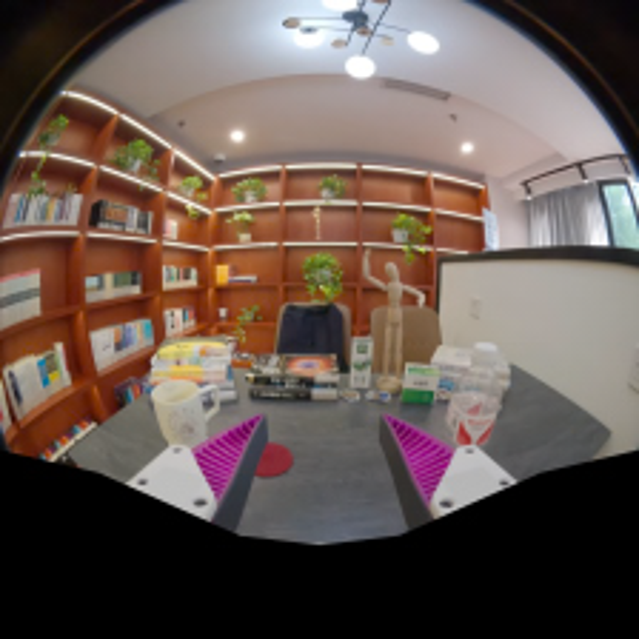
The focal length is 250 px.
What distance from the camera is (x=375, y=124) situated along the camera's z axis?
1.632 meters

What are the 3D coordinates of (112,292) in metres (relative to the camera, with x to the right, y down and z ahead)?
(-1.429, -0.181, 1.249)

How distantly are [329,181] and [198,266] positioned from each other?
168.7 cm

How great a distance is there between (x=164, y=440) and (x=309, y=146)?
2.646m

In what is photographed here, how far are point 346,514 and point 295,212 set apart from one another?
103.67 inches

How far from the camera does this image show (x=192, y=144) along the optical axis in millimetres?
1756

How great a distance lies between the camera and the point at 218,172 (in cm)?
230.9

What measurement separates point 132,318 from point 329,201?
82.49 inches

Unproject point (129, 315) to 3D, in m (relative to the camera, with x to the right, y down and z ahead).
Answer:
(-1.494, -0.027, 1.528)

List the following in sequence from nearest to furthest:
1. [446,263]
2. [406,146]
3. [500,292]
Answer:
[500,292] < [446,263] < [406,146]

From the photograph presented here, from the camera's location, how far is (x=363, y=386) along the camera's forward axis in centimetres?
63.4

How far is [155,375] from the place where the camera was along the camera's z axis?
1.685 ft

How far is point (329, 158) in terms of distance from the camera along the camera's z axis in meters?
2.247

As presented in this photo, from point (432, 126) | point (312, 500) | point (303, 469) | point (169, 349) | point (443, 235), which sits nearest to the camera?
point (312, 500)

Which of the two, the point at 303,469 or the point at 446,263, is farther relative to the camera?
the point at 446,263

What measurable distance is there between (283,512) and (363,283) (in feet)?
7.785

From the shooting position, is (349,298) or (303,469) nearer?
(303,469)

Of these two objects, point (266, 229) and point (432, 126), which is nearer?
point (432, 126)

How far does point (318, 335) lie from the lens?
1215 mm

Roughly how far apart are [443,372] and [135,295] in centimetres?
186.3

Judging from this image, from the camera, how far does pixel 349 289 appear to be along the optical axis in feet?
8.354

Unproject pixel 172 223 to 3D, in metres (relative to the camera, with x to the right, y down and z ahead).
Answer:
(-1.346, -0.863, 1.861)

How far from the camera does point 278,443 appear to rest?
40.7 cm
